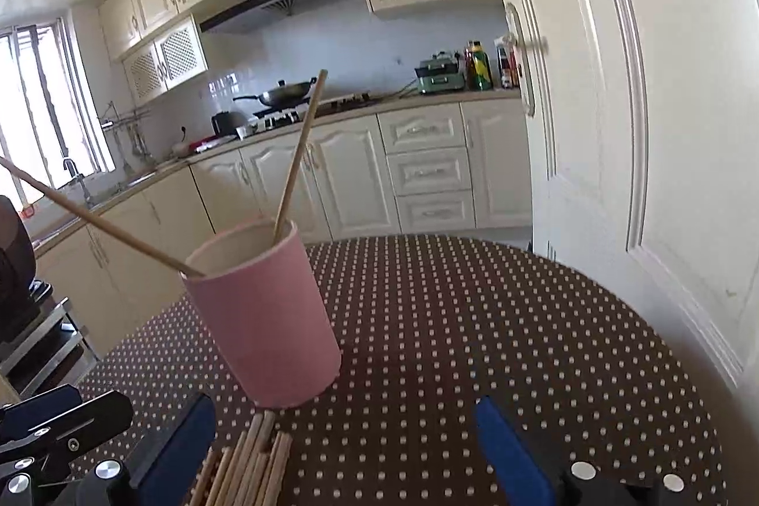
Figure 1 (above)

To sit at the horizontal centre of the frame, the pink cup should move right.
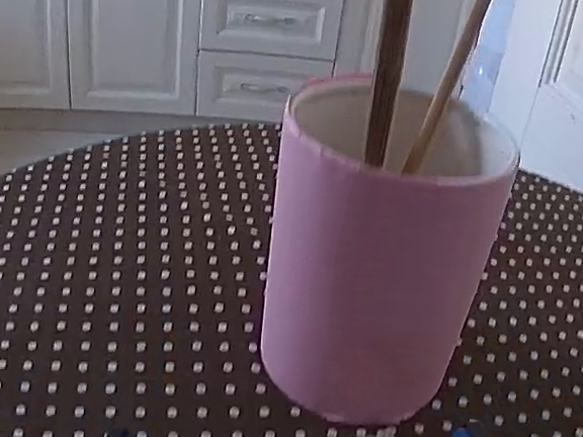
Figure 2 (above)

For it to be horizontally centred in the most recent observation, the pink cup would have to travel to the left.
